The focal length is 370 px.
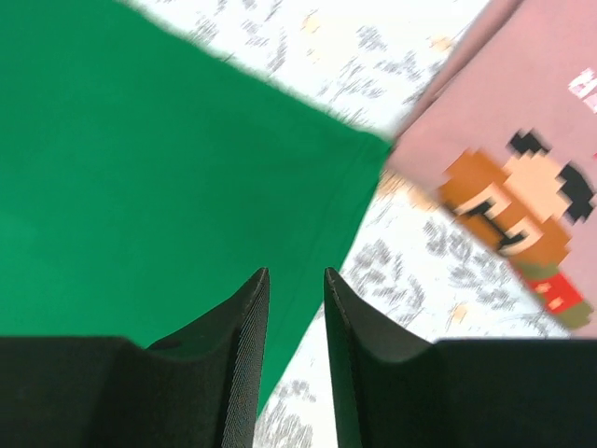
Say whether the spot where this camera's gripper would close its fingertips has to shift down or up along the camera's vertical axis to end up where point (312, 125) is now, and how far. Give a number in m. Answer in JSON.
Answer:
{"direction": "up", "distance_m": 0.089}

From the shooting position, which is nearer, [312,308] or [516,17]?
[516,17]

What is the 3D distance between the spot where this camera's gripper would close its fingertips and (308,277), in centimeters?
13.1

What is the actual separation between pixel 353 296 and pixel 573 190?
0.729 ft

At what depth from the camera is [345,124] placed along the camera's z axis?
254 millimetres

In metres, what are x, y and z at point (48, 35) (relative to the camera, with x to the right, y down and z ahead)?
(-0.156, -0.121, 0.226)

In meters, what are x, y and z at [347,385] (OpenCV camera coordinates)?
(0.009, 0.030, 0.070)

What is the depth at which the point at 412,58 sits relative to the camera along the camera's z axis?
0.25 metres

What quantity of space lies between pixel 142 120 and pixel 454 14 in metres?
0.22

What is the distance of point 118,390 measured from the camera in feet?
0.11

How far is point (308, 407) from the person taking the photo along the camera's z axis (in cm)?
31.4

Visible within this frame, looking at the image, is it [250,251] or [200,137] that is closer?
[200,137]

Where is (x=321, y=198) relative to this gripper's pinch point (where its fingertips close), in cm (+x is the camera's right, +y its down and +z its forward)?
(1.7, -4.0, 11.3)

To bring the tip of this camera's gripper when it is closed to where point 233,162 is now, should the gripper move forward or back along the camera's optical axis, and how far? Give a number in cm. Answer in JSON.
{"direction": "forward", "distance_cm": 10.4}

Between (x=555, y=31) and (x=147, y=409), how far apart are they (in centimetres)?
29.2

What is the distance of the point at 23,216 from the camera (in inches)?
10.08

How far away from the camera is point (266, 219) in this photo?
0.27 m

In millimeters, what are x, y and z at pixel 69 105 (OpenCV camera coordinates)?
(-151, -80, 238)

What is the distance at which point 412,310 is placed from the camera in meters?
0.29

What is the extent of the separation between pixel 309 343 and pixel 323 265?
0.07 metres

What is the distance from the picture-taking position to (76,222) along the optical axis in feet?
0.85

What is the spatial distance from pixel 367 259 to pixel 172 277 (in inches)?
5.86

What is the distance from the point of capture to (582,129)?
0.787 ft

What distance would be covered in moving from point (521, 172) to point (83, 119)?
11.50 inches

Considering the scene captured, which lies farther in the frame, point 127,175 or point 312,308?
point 312,308
